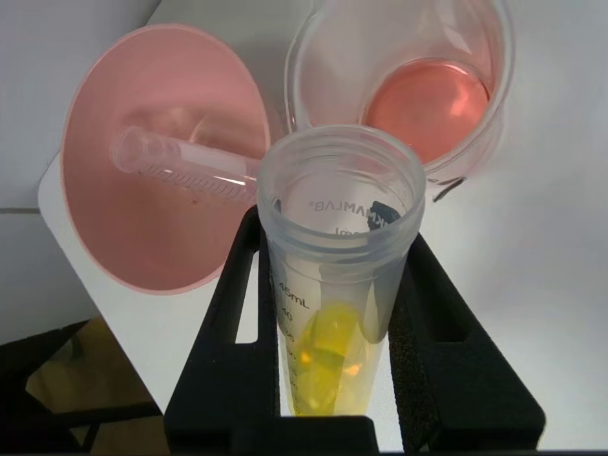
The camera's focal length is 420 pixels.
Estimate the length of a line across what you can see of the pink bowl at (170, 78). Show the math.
Actual span: about 14.8 cm
Edges: (115, 278), (203, 32)
Span in the image = sqrt((203 - 115)^2 + (278 - 32)^2) = 261 px
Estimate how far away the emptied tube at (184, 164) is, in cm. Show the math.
Actual span: about 3.0 cm
Edges: (179, 186), (190, 143)
Span in the image = sqrt((190 - 179)^2 + (186 - 143)^2) = 44 px
Distance from the camera = focal length * actual span / span in the image = 420 * 3.0 / 44 = 28.6 cm
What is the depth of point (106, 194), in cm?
28.1
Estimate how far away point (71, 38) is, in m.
0.292
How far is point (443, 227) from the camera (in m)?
0.243
